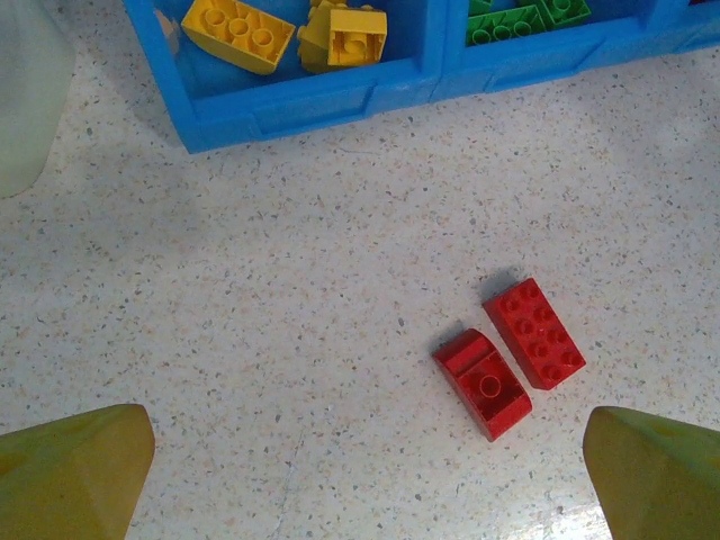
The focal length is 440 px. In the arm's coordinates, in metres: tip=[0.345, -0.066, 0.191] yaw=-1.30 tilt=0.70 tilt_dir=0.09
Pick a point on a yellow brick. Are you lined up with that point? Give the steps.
Yellow brick: pixel (228, 28)
Spot straight below the gripper: (323, 388)
Error right in the picture ~ -0.067 m
Error up in the picture ~ 0.219 m
Picture right, in the arm's axes = (cos(yaw), sin(yaw)) = (cos(-1.30), sin(-1.30)) = (0.267, -0.964)
Picture up, in the arm's axes = (-sin(yaw), cos(yaw)) = (0.964, 0.267)
Move = error right * picture right + error up * picture up = -0.067 * (0.267, -0.964) + 0.219 * (0.964, 0.267) = (0.193, 0.123) m
New position = tip + move = (0.345, -0.066) + (0.193, 0.123) = (0.538, 0.057) m
Distance to move = sqrt(0.193**2 + 0.123**2) = 0.229 m
Lined up (within 0.02 m)? 0.229 >= 0.02, so no
